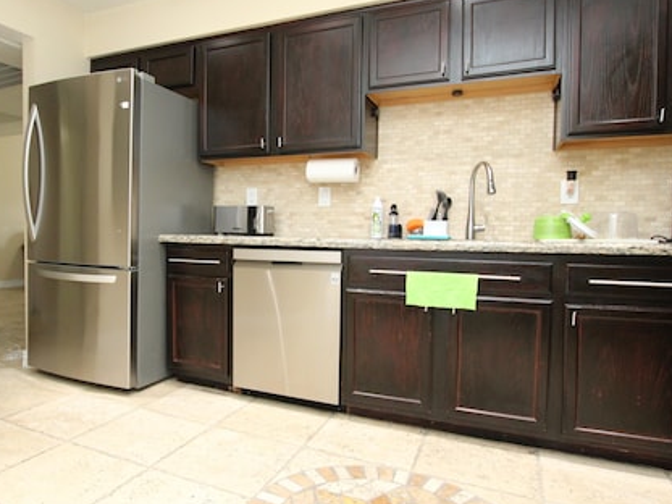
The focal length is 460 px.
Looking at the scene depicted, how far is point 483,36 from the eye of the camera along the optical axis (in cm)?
248

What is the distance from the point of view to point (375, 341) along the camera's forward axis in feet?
7.76

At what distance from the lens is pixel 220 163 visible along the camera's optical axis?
319 cm

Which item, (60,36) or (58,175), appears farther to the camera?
(60,36)

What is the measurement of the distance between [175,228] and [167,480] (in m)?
1.57

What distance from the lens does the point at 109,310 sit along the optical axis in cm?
250

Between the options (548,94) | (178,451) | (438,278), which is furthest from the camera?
(548,94)

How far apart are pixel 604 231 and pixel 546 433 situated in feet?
3.57

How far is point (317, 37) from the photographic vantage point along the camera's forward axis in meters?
2.72

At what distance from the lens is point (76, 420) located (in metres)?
2.14

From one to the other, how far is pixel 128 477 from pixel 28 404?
1.06 metres

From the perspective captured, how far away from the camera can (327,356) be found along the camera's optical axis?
243 centimetres

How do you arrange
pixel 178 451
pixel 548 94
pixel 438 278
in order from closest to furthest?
pixel 178 451 → pixel 438 278 → pixel 548 94

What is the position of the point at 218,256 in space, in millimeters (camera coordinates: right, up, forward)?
(-704, -24, 2623)

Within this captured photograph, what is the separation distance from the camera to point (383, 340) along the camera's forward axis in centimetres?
236

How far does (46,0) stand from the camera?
2870 mm

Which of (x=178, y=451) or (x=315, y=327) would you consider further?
(x=315, y=327)

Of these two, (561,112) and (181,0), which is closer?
(561,112)

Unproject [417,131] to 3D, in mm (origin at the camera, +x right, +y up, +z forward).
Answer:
(465, 727, 2863)

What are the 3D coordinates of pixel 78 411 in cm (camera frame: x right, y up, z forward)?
(-138, -85, 226)

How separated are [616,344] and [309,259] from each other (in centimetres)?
137

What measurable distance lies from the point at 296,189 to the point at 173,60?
1.24 m

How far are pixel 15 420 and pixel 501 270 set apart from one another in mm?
2457
